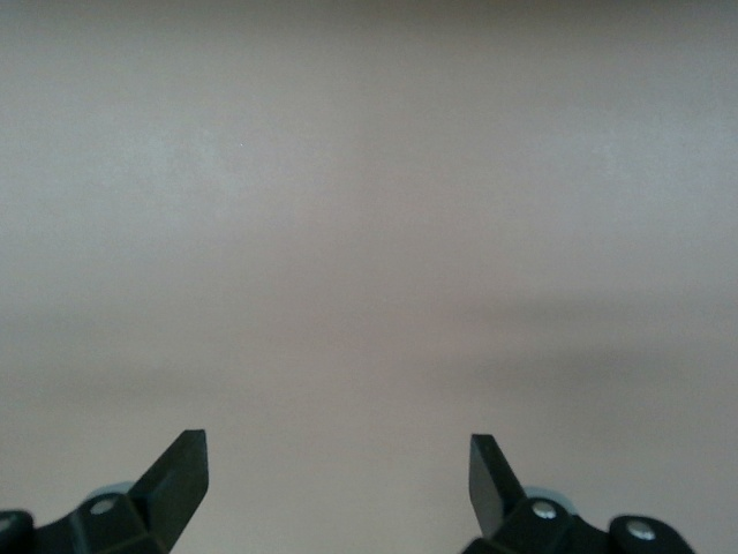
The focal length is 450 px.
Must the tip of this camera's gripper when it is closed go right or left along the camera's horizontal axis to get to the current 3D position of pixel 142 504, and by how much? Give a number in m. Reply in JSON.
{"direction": "left", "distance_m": 0.048}

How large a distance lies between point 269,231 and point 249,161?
0.289ft

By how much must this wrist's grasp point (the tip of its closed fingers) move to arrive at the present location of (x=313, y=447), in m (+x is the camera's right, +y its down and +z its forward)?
(-0.068, 0.165, 0.432)

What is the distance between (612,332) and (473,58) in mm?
381

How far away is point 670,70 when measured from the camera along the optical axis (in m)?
0.519

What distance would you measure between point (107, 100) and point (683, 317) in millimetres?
762

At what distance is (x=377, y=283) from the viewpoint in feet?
1.844

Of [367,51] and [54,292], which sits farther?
[54,292]

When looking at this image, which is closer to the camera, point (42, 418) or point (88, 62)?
point (88, 62)

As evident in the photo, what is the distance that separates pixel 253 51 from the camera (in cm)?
52.3

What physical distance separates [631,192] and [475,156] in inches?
7.71

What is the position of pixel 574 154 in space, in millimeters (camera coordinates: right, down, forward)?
(244, -150, 535)

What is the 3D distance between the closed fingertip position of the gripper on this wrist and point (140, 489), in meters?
0.070

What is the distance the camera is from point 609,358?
57.1cm

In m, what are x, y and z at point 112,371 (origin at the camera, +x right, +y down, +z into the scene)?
(-0.342, 0.122, 0.584)

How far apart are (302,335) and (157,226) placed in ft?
0.744

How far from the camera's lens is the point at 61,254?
22.13 inches

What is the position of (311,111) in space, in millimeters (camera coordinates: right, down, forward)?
(-72, -200, 532)

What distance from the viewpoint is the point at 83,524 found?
9.9cm

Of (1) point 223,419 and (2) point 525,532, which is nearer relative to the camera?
(2) point 525,532

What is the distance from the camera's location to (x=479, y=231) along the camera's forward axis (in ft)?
1.806

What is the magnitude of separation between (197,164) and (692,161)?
60.0cm

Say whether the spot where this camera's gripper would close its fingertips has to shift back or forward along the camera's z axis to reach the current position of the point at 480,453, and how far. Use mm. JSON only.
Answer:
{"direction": "back", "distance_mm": 32}

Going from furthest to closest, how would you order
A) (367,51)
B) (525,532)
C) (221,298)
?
(221,298) → (367,51) → (525,532)

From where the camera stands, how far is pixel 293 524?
0.612 m

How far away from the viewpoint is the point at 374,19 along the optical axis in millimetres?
515

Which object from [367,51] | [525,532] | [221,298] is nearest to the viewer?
[525,532]
